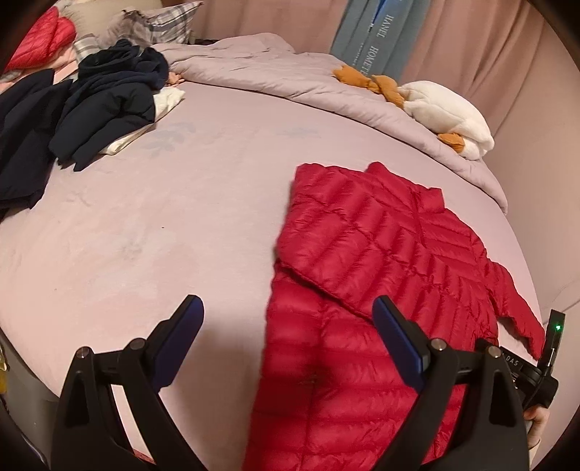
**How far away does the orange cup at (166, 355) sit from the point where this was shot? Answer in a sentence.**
No orange cup in view, so I can't say.

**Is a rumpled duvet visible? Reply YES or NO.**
YES

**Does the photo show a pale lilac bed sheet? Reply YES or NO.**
YES

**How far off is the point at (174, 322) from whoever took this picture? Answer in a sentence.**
The camera is 8.1 centimeters from the point at (174, 322).

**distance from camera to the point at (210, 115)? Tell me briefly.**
45.1 centimeters, roughly.

